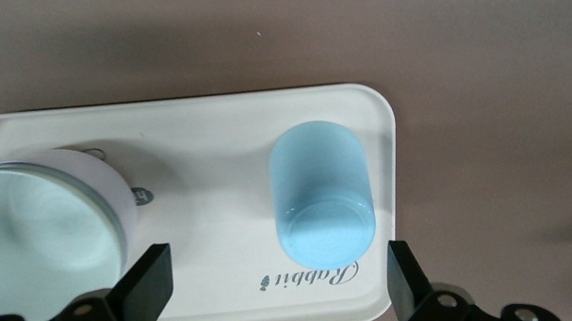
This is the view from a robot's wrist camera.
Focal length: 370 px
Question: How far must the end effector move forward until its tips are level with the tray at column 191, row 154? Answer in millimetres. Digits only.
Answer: 114

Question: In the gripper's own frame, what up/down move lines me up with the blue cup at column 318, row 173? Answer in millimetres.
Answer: 22 up

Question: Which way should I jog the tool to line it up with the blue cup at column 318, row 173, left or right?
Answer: right

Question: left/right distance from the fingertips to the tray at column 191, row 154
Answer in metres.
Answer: 0.075 left

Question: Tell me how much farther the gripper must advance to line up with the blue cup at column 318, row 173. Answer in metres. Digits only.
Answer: 0.049

